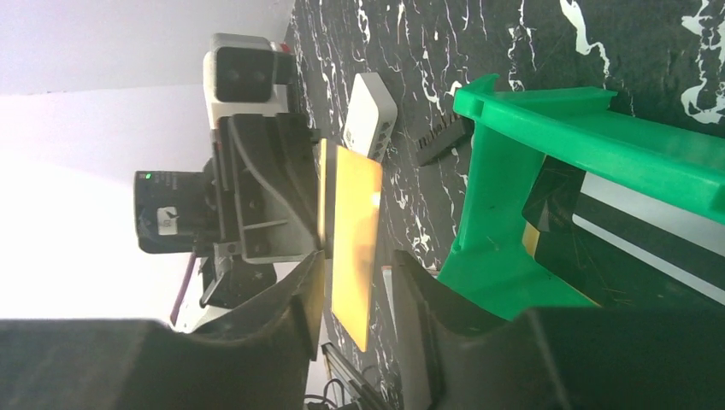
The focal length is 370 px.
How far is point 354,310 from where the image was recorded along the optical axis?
163mm

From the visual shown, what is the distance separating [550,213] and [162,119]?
944mm

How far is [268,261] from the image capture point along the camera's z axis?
0.23 metres

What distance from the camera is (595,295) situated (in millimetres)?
195

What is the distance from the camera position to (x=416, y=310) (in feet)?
0.28

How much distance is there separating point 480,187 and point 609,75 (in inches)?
3.29

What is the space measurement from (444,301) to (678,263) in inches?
5.20

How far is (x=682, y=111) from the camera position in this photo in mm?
153

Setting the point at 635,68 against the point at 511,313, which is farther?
the point at 511,313

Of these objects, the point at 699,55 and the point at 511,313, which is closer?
the point at 699,55

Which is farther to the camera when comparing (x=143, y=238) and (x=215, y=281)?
(x=215, y=281)

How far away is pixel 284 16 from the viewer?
708 mm

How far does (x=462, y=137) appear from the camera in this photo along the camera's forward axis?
0.28m

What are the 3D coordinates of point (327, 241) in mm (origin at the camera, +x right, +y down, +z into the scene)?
(-18, 16, 184)

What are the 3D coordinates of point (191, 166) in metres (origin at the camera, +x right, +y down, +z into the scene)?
(-0.430, -0.107, 0.923)

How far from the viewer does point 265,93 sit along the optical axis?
0.27m

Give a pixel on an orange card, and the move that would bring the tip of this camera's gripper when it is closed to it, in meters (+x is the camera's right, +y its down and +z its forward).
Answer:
(355, 240), offset (-0.001, -0.006, 0.009)

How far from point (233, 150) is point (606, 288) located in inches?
9.13
